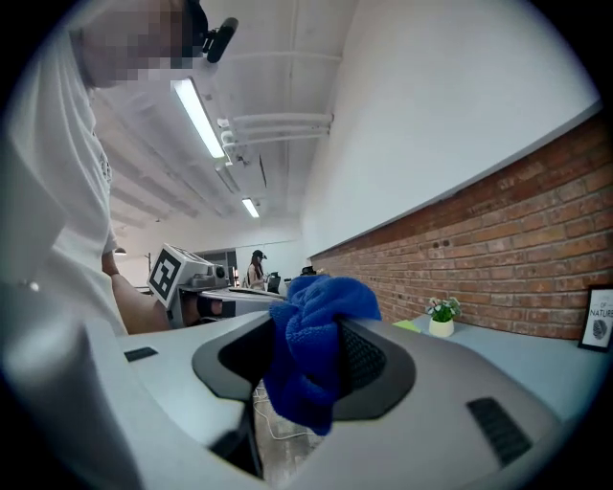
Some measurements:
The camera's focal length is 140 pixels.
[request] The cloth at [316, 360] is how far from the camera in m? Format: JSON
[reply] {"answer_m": 0.079}
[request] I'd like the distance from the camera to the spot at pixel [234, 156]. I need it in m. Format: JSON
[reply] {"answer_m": 1.773}
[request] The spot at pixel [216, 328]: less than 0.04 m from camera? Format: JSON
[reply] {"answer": false}
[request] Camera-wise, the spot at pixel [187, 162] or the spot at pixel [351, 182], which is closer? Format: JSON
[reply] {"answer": "spot at pixel [351, 182]"}
